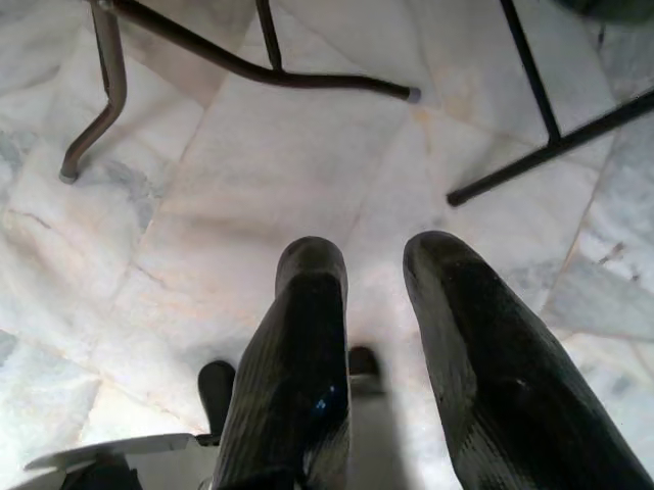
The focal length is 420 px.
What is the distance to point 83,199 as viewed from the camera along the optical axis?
0.725 m

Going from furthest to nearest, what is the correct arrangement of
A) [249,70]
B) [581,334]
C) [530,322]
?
[581,334], [249,70], [530,322]

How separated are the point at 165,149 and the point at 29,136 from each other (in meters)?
0.276

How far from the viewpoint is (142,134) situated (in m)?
0.728

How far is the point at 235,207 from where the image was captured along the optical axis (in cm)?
68.9

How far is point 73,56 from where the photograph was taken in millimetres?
781

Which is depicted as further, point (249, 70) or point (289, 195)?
point (289, 195)

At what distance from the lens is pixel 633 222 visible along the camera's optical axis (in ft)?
2.097

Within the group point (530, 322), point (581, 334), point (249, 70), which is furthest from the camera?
point (581, 334)

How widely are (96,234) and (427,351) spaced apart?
76.1 centimetres

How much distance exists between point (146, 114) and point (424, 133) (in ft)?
1.600

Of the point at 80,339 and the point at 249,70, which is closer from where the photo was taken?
the point at 249,70

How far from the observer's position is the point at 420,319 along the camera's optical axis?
8.6 cm

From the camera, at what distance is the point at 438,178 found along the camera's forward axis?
0.664 metres

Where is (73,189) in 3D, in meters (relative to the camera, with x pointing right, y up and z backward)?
(-0.456, 0.092, -0.731)

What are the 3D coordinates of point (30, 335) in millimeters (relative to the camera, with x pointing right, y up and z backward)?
(-514, -163, -705)

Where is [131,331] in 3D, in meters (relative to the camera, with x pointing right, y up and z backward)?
(-0.329, -0.151, -0.684)

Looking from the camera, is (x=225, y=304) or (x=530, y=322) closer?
(x=530, y=322)

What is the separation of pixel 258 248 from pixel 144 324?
0.748 ft

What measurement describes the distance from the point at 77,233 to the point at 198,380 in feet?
1.111

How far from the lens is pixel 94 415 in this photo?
675 mm

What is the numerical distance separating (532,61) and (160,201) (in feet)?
1.958

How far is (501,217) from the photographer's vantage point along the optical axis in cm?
65.2
